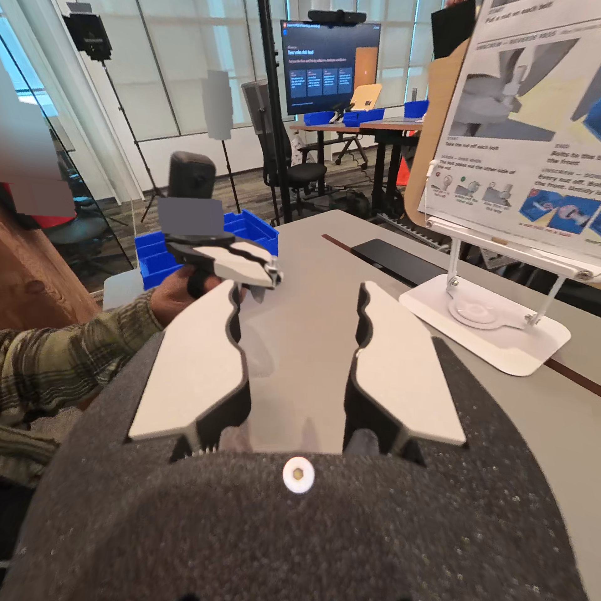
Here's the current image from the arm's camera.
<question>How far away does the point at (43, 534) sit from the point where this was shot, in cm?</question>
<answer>4.4 centimeters</answer>
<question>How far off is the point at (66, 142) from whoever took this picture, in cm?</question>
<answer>343.5 centimeters</answer>
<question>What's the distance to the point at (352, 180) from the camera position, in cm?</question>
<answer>406.5 centimeters</answer>
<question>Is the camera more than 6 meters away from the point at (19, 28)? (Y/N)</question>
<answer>N</answer>
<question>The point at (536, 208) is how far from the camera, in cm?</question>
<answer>29.7 centimeters</answer>
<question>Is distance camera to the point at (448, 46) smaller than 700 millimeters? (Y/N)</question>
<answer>N</answer>
